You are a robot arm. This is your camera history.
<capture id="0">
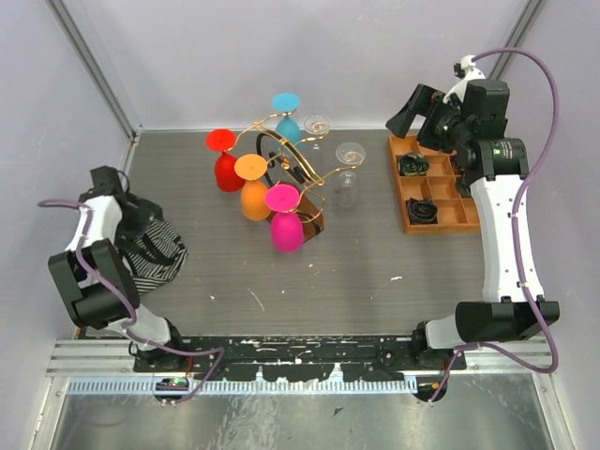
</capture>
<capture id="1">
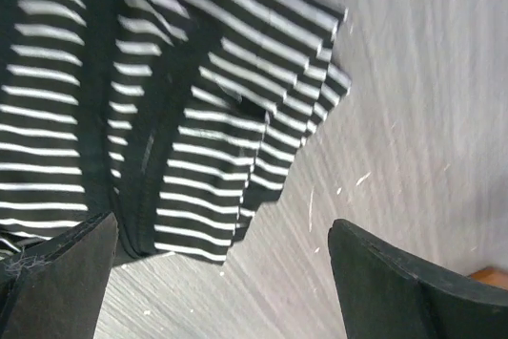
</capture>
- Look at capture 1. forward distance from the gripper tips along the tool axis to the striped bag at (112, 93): 0.049 m.
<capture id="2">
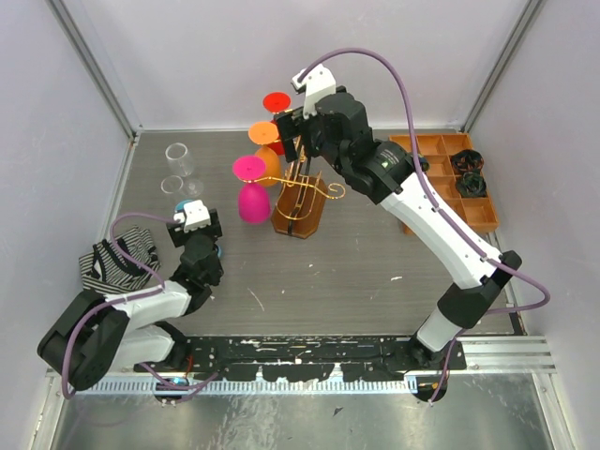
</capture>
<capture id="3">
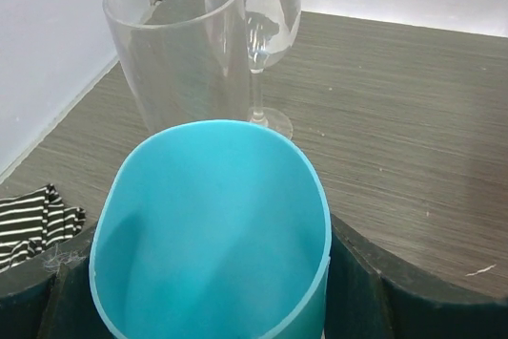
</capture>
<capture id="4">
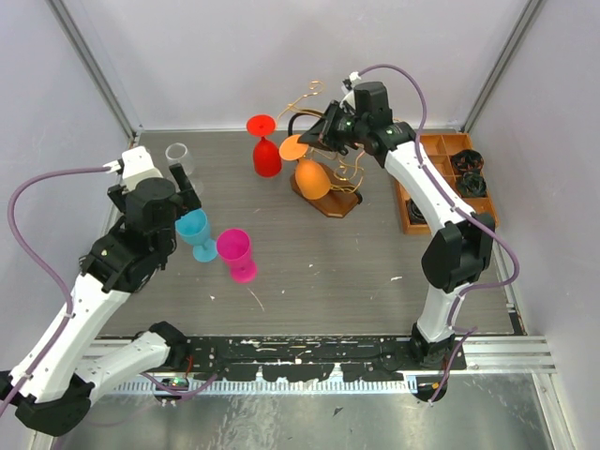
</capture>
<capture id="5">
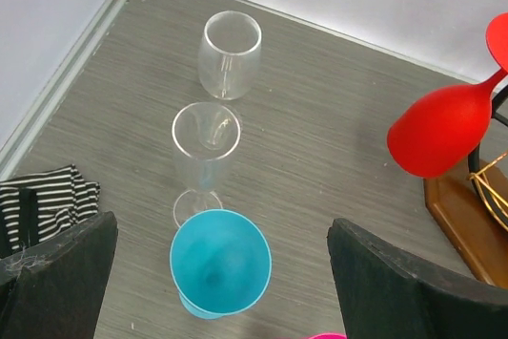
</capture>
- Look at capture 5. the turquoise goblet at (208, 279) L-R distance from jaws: Left: 0.018 m.
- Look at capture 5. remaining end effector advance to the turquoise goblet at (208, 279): 0.092 m.
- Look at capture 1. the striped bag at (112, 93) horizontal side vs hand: Left.
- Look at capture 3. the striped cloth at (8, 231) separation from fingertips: 0.250 m.
